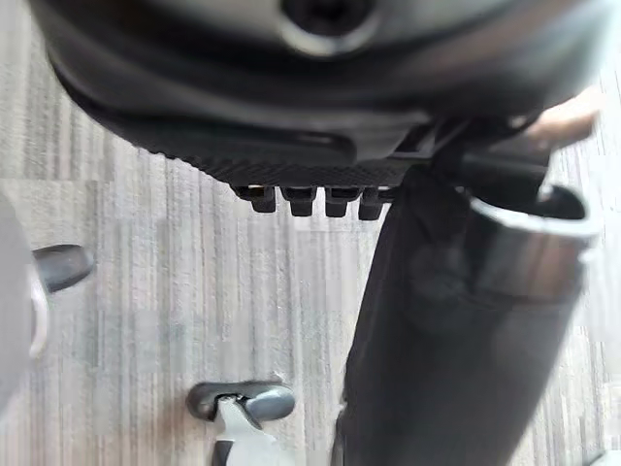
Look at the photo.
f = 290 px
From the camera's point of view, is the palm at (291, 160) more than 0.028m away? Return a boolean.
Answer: True
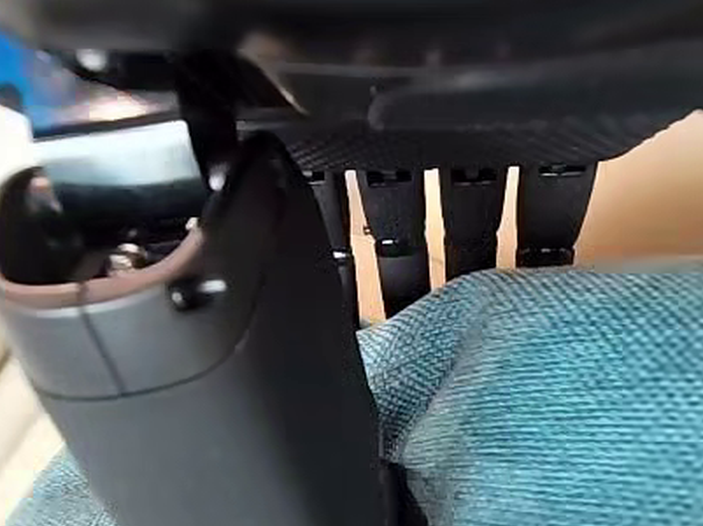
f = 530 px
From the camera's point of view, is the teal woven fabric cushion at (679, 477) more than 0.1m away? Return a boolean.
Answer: False
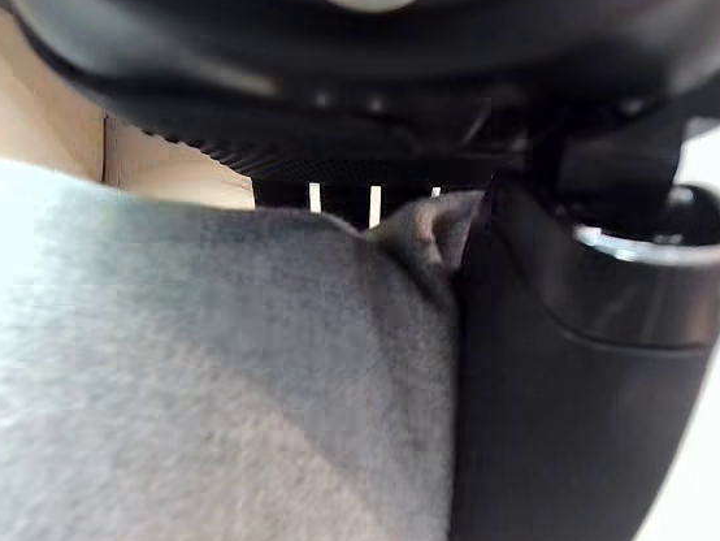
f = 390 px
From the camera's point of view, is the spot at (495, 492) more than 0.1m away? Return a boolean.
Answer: False
